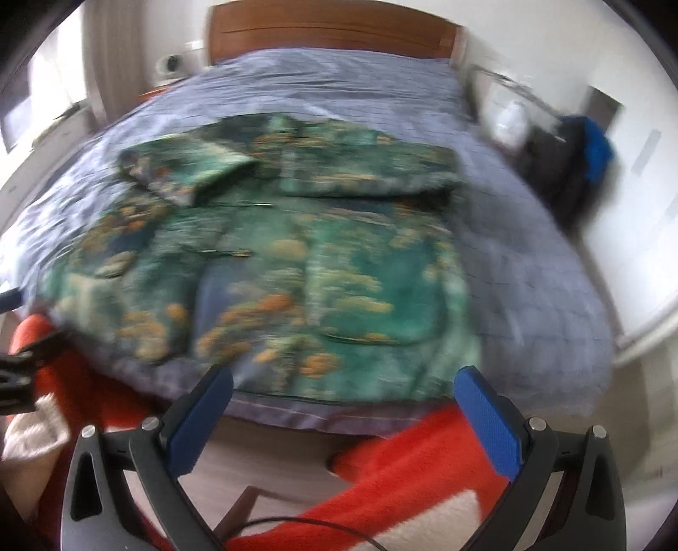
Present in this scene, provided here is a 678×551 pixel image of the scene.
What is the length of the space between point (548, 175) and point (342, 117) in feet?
4.881

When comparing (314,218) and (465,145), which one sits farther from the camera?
(465,145)

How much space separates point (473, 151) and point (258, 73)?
1090mm

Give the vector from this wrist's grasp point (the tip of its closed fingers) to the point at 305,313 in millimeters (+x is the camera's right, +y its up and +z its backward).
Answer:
(-35, 16, -103)

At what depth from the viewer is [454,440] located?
23.5 cm

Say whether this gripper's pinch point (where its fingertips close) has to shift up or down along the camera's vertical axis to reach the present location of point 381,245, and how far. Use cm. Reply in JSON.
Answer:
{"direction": "up", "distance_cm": 8.4}

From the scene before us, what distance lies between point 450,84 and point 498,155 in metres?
1.064

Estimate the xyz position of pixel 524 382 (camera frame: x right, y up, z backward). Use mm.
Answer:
(230, -118, -257)

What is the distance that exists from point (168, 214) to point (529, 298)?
20.79 inches

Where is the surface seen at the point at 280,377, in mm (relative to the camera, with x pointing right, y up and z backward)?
(-55, -76, -213)

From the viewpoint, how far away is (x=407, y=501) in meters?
0.178

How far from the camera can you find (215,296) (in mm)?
226

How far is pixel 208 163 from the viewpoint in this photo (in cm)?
34.0

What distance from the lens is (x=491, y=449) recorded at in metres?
0.066

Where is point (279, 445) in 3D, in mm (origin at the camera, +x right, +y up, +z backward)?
(-178, -430, -617)

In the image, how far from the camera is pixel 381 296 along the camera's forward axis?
0.802ft

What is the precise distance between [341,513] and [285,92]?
1096 mm

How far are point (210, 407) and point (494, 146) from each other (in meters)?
1.997

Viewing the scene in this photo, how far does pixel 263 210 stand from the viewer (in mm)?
297

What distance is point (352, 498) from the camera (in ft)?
0.696

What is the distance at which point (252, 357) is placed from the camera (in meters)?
0.216

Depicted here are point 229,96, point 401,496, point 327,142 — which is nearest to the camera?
point 401,496

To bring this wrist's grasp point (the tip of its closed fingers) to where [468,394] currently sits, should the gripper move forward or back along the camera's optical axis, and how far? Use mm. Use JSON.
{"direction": "back", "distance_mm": 37}

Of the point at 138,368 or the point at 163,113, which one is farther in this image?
the point at 163,113

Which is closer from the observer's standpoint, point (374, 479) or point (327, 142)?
point (374, 479)

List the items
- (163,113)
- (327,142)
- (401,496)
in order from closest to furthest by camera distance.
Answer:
(401,496), (327,142), (163,113)

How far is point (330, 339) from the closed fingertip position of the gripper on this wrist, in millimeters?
97
